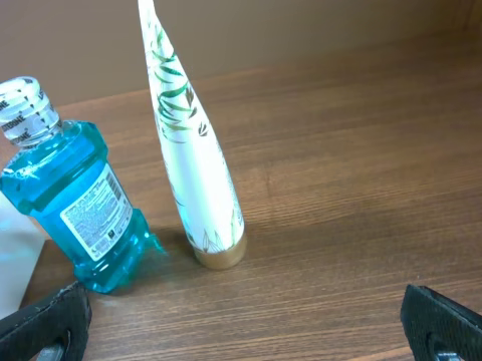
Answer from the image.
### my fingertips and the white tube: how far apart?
5.1 inches

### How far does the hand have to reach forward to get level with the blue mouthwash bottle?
4.9 inches

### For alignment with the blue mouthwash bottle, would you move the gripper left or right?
left

